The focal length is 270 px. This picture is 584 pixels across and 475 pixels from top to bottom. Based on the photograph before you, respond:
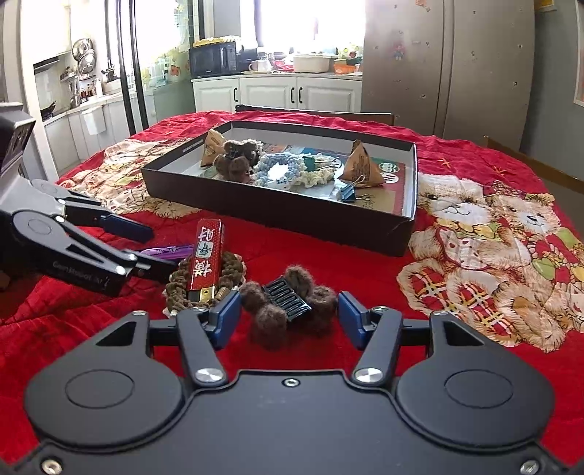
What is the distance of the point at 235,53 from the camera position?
1.63m

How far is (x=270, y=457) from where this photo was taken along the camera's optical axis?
0.110 feet

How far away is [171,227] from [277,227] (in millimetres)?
113

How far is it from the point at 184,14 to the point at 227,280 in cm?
251.4

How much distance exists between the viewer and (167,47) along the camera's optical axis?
5.525 feet

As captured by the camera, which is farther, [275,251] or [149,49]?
[149,49]

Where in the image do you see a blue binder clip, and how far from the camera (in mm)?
(348,193), 285 mm

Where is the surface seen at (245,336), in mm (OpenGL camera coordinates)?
(-29, -69, -165)

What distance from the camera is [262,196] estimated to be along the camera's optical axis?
248 mm

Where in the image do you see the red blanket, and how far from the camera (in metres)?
(328, 263), 0.221 metres

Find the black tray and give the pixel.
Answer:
(410, 204)

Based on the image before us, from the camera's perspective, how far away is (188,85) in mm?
1989

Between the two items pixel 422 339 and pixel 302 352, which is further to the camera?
pixel 302 352

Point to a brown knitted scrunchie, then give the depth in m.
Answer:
[228,272], 0.201 m

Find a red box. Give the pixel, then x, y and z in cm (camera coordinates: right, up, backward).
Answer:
[206,259], at (-6.5, -2.3, -20.2)

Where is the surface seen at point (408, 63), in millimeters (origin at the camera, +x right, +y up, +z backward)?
(561, 794, -1028)

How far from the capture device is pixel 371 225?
0.22 m

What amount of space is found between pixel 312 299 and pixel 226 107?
2074 millimetres

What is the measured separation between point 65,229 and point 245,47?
208.1 cm

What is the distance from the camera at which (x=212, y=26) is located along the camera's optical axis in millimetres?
1844

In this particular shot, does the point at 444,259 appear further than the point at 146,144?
No

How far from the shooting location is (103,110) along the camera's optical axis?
2122 mm
